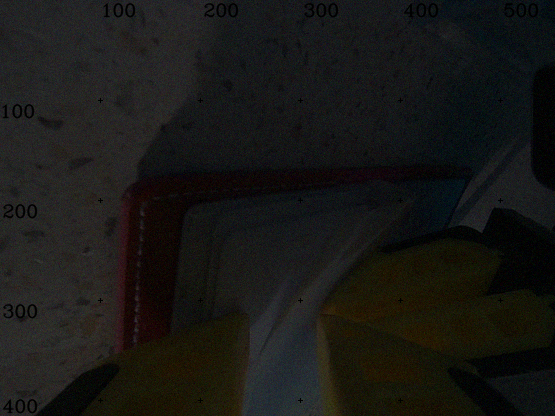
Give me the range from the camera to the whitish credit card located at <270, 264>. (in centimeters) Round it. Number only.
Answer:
9
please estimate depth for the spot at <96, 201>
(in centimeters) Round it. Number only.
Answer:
6
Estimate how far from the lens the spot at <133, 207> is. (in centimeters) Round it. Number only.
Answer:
6
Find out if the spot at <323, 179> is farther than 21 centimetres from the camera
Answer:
No
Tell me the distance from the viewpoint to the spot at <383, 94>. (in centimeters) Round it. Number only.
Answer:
10
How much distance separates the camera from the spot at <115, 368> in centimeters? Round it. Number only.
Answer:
6
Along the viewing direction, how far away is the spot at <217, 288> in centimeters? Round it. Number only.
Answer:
8
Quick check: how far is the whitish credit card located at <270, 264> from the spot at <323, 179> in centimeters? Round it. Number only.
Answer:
3
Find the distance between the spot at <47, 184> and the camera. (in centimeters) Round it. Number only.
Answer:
5
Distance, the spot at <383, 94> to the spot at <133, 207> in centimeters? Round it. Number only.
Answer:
8
